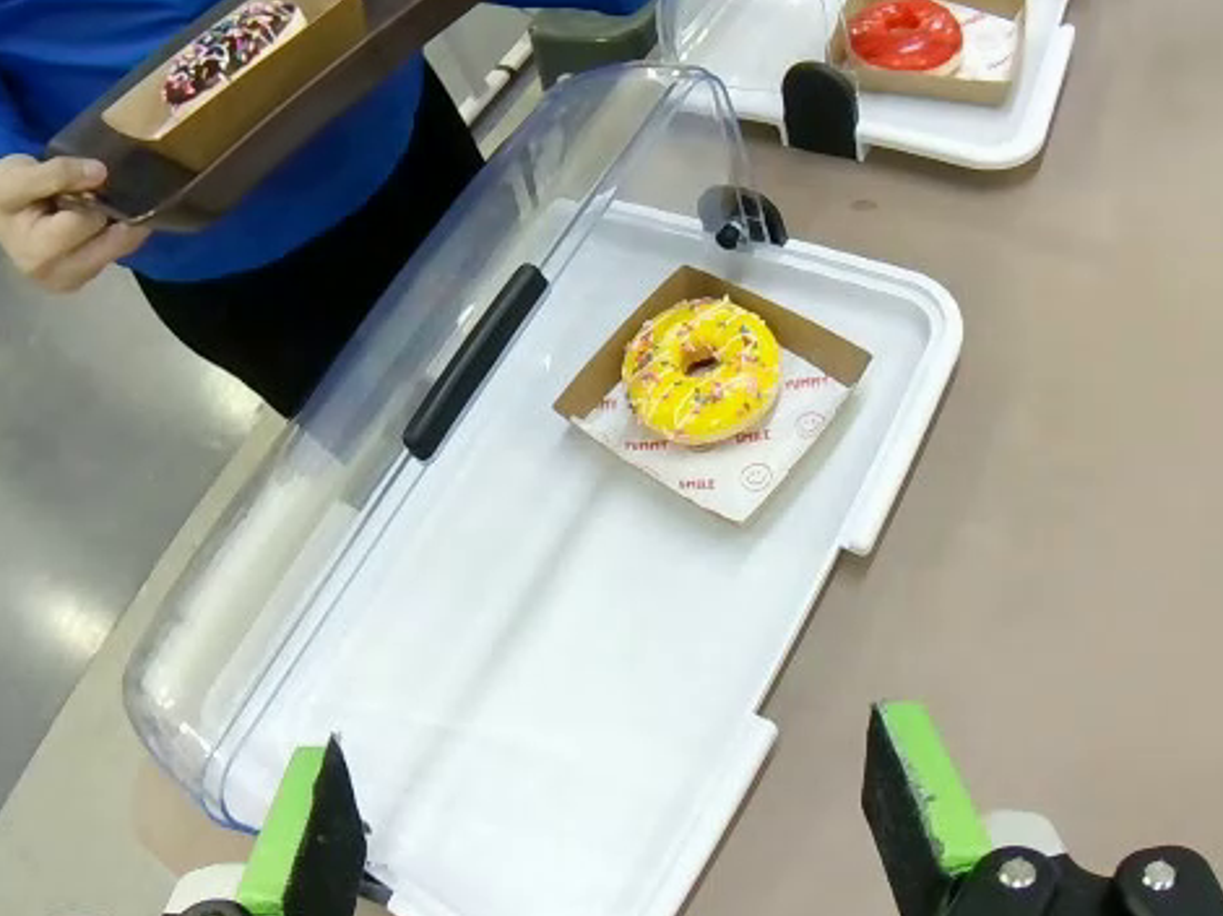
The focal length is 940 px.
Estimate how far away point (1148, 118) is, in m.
0.570
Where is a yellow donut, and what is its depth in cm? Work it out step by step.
Location: (698, 368)
Edge pixels: (623, 372), (776, 372)
Size in the image = 776 − 623 = 153 px
Real size ≈ 9.0 cm
Distance = focal length × real size ÷ size in the image = 940 × 9.0 ÷ 153 = 55.3 cm
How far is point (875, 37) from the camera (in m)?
0.630
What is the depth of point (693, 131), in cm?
49.6
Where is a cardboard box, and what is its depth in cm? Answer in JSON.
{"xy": [196, 134], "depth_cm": 44.7}
